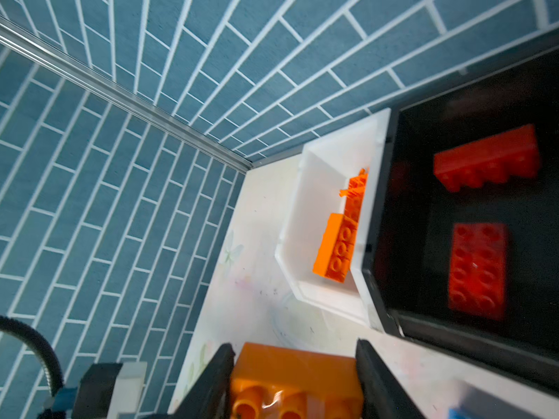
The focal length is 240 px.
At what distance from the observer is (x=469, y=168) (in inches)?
7.32

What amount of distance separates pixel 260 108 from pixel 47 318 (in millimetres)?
577

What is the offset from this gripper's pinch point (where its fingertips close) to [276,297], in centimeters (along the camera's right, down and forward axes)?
(-0.8, 7.9, 28.2)

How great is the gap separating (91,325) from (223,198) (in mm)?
401

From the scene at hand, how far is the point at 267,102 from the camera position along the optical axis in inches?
16.24

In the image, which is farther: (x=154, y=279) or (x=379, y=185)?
(x=154, y=279)

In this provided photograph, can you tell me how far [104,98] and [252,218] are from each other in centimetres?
40.7

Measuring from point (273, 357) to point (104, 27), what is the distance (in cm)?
50.2

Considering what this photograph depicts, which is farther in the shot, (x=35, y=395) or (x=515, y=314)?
(x=35, y=395)

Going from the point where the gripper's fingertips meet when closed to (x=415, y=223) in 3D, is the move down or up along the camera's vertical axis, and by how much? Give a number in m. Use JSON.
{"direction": "up", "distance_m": 0.041}

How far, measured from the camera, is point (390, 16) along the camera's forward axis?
227mm

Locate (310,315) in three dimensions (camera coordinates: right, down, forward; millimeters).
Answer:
(42, 131, 307)

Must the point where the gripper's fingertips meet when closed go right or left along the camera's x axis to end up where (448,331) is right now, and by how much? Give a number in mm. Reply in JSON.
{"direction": "right", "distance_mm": 106}

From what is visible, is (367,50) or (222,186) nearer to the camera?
(367,50)

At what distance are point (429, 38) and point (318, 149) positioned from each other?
147mm

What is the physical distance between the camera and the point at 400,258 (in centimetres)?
19.3

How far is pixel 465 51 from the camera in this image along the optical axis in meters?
0.231

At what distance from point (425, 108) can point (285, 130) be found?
31.3cm

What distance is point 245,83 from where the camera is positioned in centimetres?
38.7

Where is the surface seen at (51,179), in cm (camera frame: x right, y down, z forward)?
(-46.2, -5.6, 49.9)

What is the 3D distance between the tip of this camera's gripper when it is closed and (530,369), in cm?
13.6

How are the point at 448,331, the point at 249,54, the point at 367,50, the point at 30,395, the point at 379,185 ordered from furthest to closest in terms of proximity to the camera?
the point at 30,395
the point at 249,54
the point at 367,50
the point at 379,185
the point at 448,331

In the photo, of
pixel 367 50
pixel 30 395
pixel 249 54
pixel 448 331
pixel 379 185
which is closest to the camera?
pixel 448 331

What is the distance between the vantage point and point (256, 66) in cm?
34.5

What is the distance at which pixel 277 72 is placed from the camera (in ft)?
1.121

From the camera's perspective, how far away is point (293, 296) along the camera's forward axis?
34.7 cm

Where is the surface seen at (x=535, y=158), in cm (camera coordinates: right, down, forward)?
(18.2, -3.4, 16.1)
